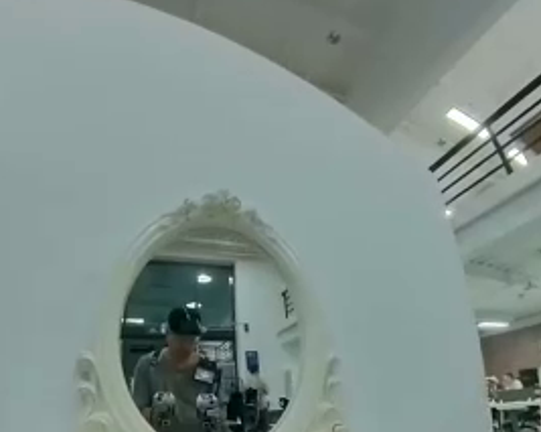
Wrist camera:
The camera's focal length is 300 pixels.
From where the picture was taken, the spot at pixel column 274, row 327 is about seventy-five centimetres away.
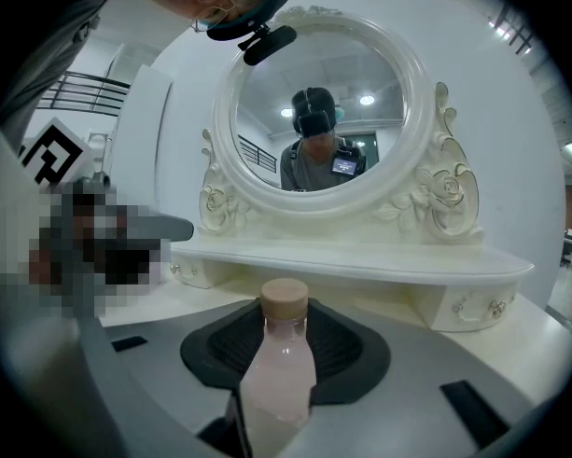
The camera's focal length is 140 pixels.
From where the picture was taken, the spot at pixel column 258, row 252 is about twenty-one centimetres away.
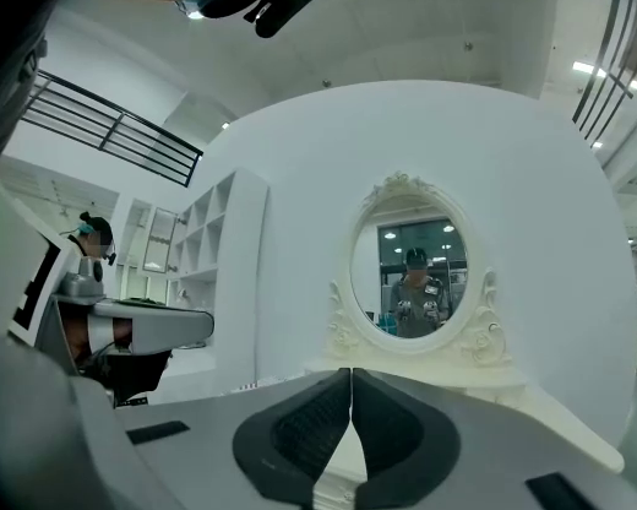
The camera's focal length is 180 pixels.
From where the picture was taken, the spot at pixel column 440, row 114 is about seventy-one centimetres away.
